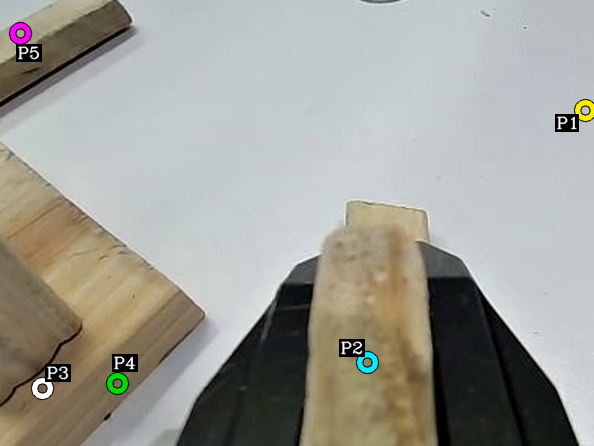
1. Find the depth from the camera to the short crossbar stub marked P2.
About 5.7 centimeters.
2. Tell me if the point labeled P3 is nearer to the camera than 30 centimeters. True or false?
true
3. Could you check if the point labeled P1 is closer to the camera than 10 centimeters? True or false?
false
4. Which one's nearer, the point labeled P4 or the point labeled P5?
The point labeled P4, it seems.
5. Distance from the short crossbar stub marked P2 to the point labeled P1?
My estimate is 21.6 centimeters.
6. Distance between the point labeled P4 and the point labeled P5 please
About 21.5 centimeters, straight-line.
